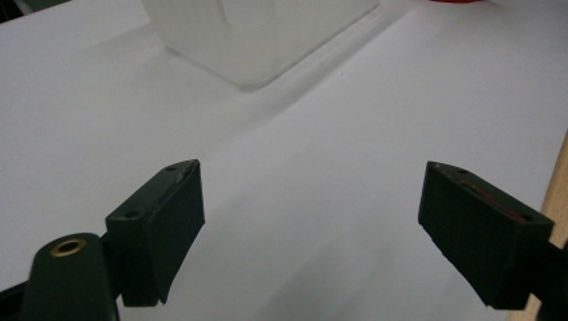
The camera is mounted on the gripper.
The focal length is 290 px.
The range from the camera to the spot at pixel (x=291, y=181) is 176 millimetres.
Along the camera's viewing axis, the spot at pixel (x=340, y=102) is 221 millimetres out.
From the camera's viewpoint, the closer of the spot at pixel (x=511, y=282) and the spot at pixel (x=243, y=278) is the spot at pixel (x=511, y=282).
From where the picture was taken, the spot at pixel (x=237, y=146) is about 196 millimetres away.
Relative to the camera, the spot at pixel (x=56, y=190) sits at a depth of 178 millimetres.
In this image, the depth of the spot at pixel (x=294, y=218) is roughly 160 millimetres.
